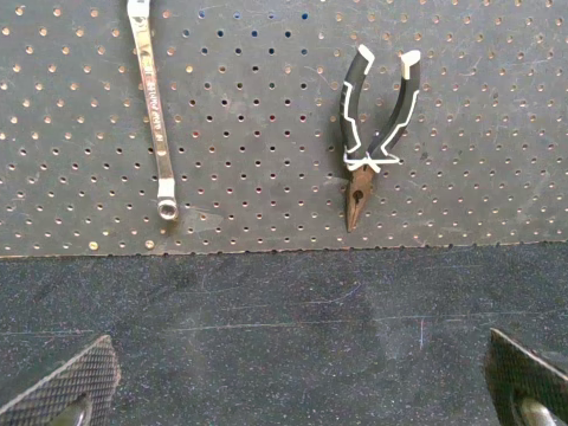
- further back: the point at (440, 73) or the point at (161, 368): the point at (440, 73)
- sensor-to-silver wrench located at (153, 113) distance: 30.6 cm
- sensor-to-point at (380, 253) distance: 37.4 cm
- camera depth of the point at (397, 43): 30.1 cm
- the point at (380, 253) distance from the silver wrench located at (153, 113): 24.1 cm
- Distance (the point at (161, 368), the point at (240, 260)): 12.5 cm
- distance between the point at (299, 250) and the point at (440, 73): 20.0 cm
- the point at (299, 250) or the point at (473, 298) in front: the point at (473, 298)
